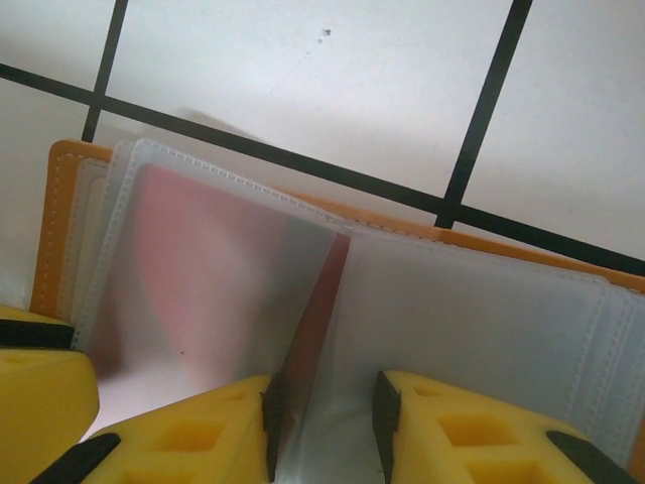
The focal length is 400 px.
**Question:** How far past the fingertips, in the pointing direction, is the pink card at (191, 262)? I need it in inches. Return JSON.
**Answer:** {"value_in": 0.5}

**Question:** What do the fingertips have to move, sideways, up/down and forward/back, to reach the red credit card at (317, 314)? I need it in inches. Return JSON. Use signs: + is right and down and forward.
**Answer:** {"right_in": -0.1, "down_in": -0.8, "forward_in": 0.2}

**Question:** to point at the pink card at (191, 262) how must the gripper move in left right and up down
I need it in inches. Return JSON. Count right and down as positive.
**Answer:** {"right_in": -1.3, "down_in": -1.1}

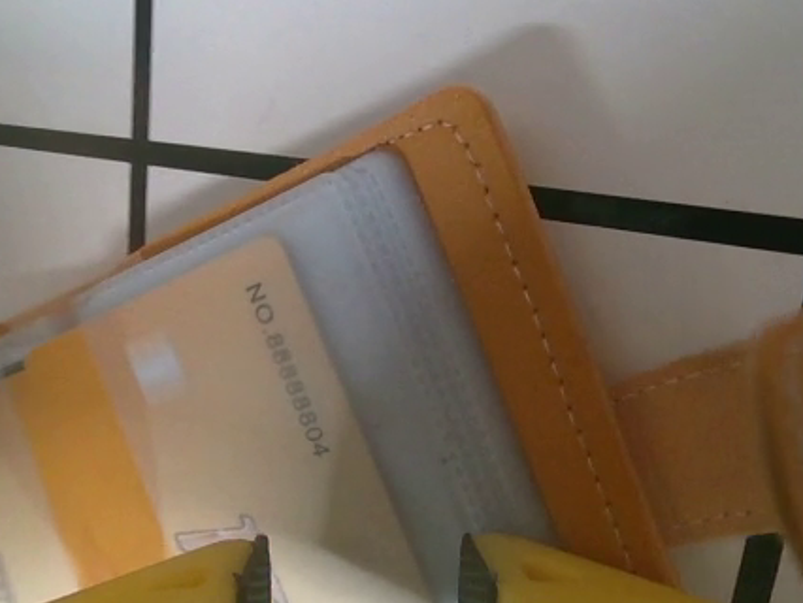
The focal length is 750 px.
**Question:** How far past the fingertips, in the pointing direction, is the card holder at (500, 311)? I need it in inches. Return JSON.
**Answer:** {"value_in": 0.5}

**Question:** What do the fingertips have to move, sideways, up/down and forward/back, to reach the gold card? I need it in inches. Return JSON. Positive means right and down and forward.
**Answer:** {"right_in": -0.7, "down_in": -0.6, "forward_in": 0.8}

**Question:** to point at the snap how must the gripper move in left right and up down
I need it in inches. Return JSON. Count right and down as positive.
**Answer:** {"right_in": 2.0, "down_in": -0.8}

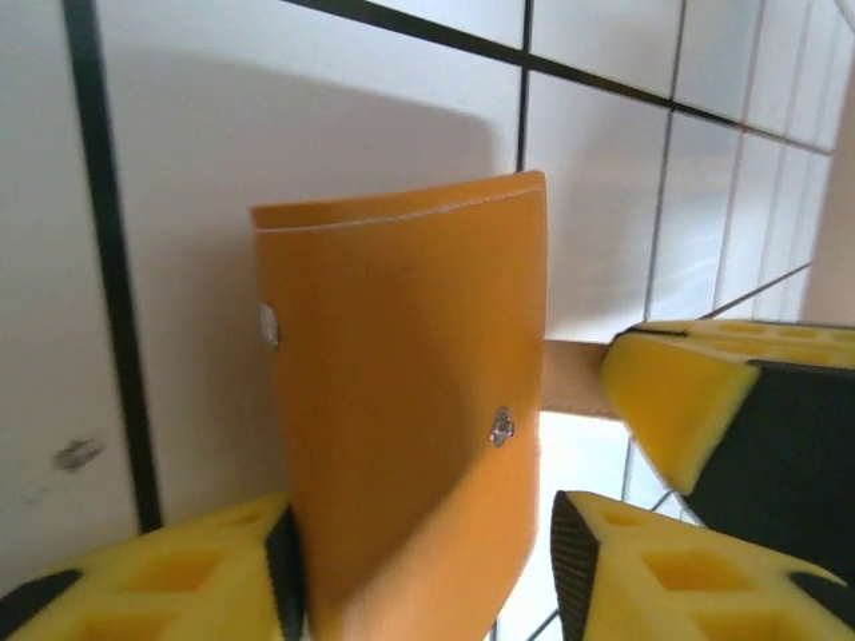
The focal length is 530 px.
**Question:** How far past the fingertips, in the pointing direction, is the tan strip? I need it in inches. Return JSON.
**Answer:** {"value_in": 2.3}

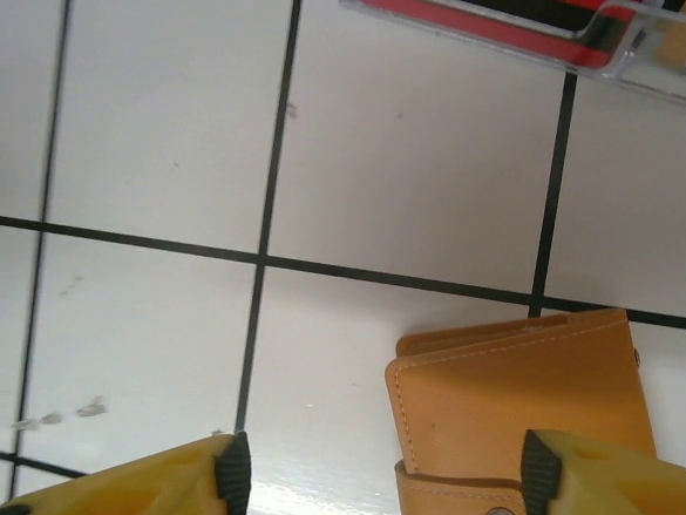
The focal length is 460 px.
**Question:** How far past the fingertips, in the pointing direction, is the closed tan-orange leather card holder at (522, 405)? I need it in inches. Return JSON.
**Answer:** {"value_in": 1.6}

